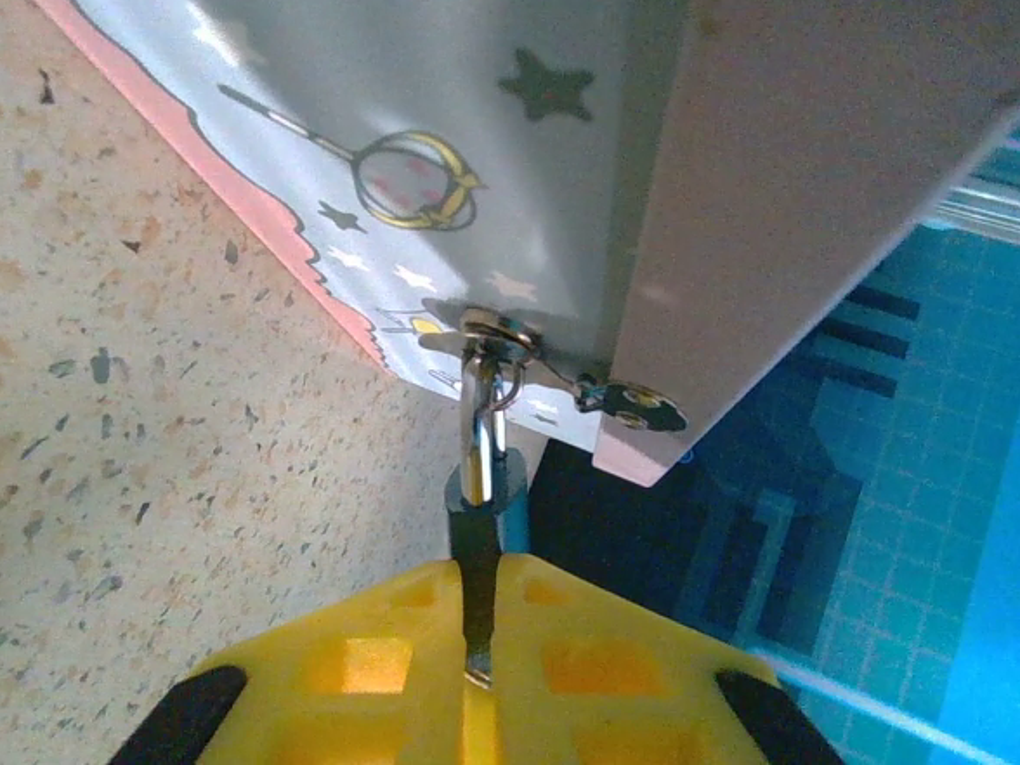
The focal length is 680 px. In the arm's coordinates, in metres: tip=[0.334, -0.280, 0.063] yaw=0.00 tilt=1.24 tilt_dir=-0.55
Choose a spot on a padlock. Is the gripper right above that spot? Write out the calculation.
Padlock: at (486, 483)
Where the gripper would land: (165, 459)
Error right in the image ≈ 0.011 m
Error up in the image ≈ 0.013 m (measured parallel to the ground, though from here the point appears below the landing spot)
Image right, in the arm's axes = (cos(yaw), sin(yaw)) = (cos(0.00), sin(0.00)) = (1.000, 0.000)
Image up, in the arm's axes = (-sin(yaw), cos(yaw)) = (0.000, 1.000)
Move = error right × image right + error up × image up = 0.011 × (1.000, 0.000) + 0.013 × (0.000, 1.000) = (0.011, 0.013) m
Goal = tip + move = (0.334, -0.280) + (0.011, 0.013) = (0.345, -0.267) m
Length of the move = √(0.011² + 0.013²) = 0.017 m
Lined up (within 0.02 m)? 0.017 < 0.02, so yes
